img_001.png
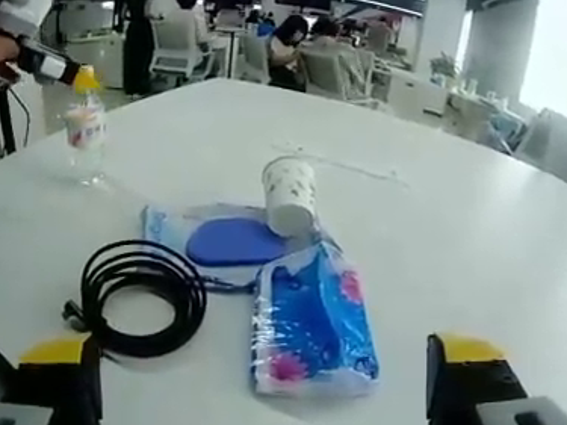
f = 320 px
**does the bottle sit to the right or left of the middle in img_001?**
left

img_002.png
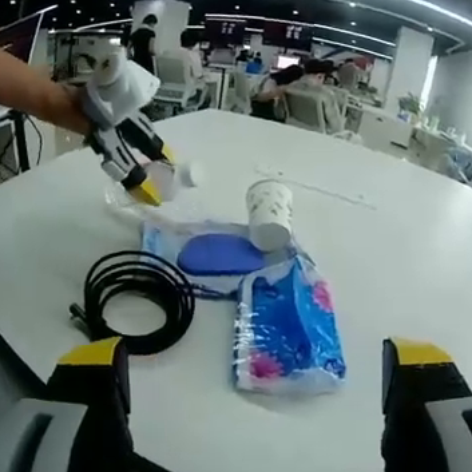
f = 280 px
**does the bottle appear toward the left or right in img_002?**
left

